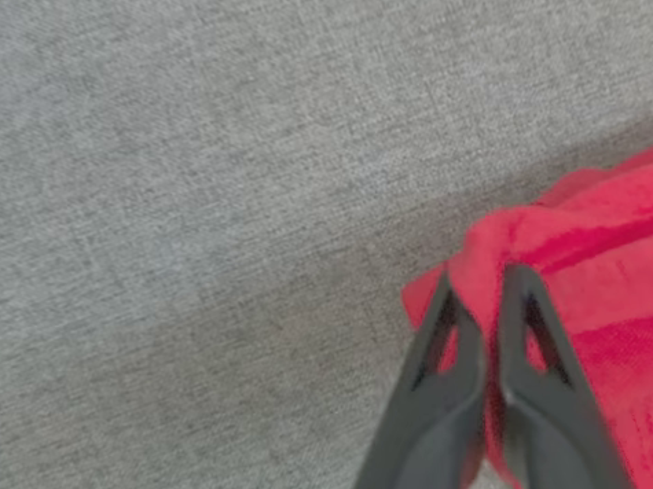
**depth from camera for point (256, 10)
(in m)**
0.149 m

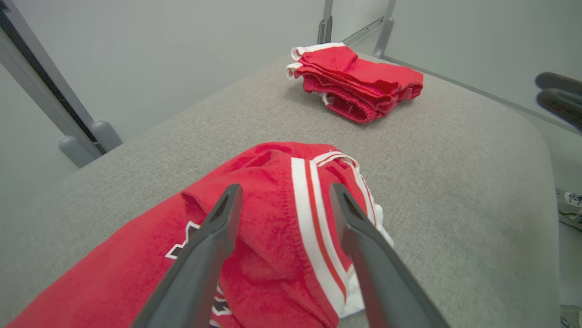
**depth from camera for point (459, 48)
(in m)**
0.702 m

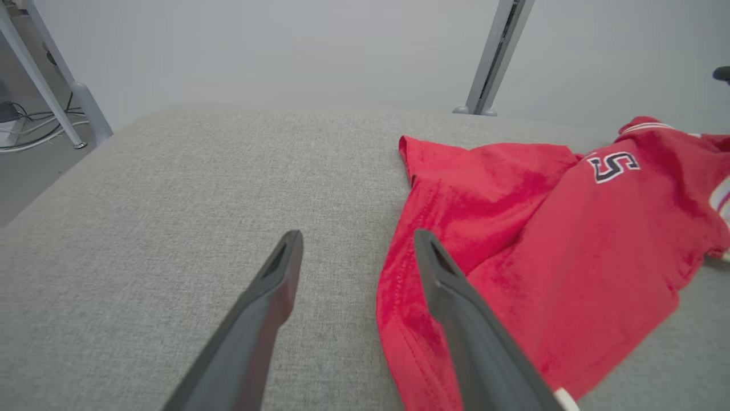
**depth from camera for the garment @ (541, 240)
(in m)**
0.169 m

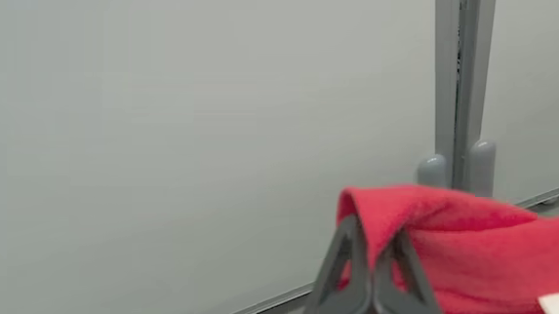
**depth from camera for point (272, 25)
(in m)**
0.398 m

